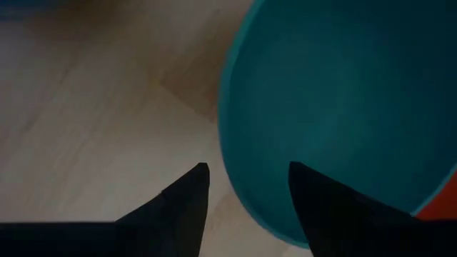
Prompt: How far sideways, vertically and forward or back is the teal bowl seen at 338,91 from the tool tip, in inches? Use signs: + is left and down and forward.
Response: (-2.4, -1.1, 2.2)

